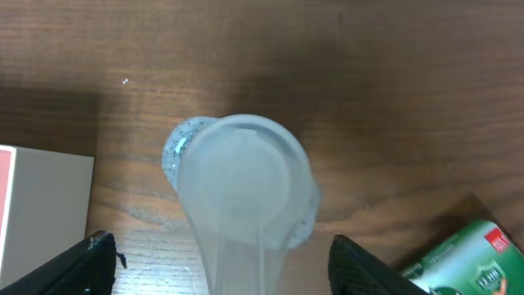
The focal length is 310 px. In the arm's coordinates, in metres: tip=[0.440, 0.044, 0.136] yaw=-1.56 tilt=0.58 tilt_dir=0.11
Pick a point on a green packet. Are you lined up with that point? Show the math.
Green packet: at (465, 267)
Where the gripper would land: (217, 259)
Error right in the picture ≈ 0.152 m
Error up in the picture ≈ -0.028 m
Picture right, in the arm's axes = (cos(yaw), sin(yaw)) = (cos(-1.56), sin(-1.56)) = (0.011, -1.000)
Picture up, in the arm's axes = (-sin(yaw), cos(yaw)) = (1.000, 0.011)
Move = error right * picture right + error up * picture up = 0.152 * (0.011, -1.000) + (-0.028) * (1.000, 0.011) = (-0.026, -0.152) m
Goal = tip + move = (0.440, 0.044) + (-0.026, -0.152) = (0.414, -0.108) m
Distance to move = sqrt((-0.026)^2 + (-0.152)^2) = 0.154 m
Lined up (within 0.02 m)? 0.154 >= 0.02, so no
